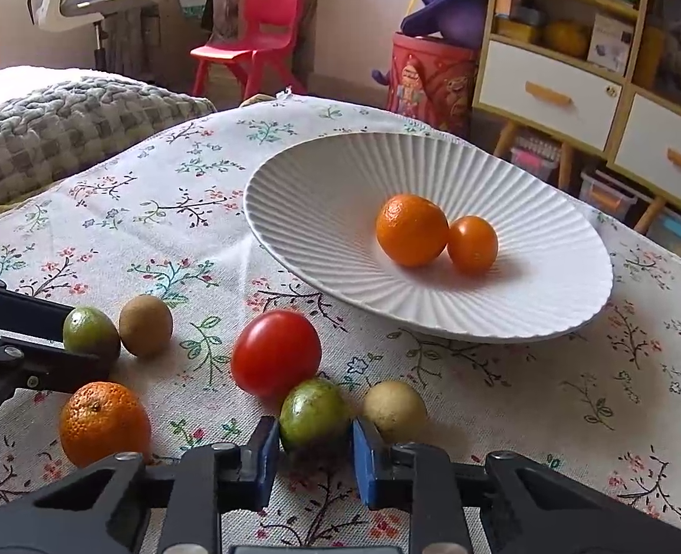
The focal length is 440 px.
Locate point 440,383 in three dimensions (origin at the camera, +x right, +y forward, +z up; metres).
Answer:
(0.045, 0.186, -0.046)

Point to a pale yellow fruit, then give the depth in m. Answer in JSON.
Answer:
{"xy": [394, 410], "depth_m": 0.153}

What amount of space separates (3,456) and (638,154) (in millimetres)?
1195

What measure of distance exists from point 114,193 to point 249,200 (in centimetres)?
14.6

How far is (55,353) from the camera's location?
0.141 meters

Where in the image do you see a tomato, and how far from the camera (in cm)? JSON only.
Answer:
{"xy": [276, 353], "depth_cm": 16.2}

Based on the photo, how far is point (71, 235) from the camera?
0.254 metres

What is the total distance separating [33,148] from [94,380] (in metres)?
0.290

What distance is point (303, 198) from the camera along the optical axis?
25.4cm

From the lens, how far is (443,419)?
0.172 metres

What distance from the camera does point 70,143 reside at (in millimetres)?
348

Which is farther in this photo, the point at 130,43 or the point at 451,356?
the point at 130,43

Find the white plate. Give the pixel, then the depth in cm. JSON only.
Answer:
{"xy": [318, 183], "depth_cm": 27.1}

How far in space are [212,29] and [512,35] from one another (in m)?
1.126

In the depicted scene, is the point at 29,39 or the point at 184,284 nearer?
the point at 184,284

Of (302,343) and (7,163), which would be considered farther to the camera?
(7,163)

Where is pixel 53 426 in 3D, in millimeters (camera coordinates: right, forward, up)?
(-120, 147, -60)

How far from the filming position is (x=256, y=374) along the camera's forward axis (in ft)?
0.531

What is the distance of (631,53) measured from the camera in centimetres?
76.9

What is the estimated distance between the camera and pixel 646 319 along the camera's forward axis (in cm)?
24.5
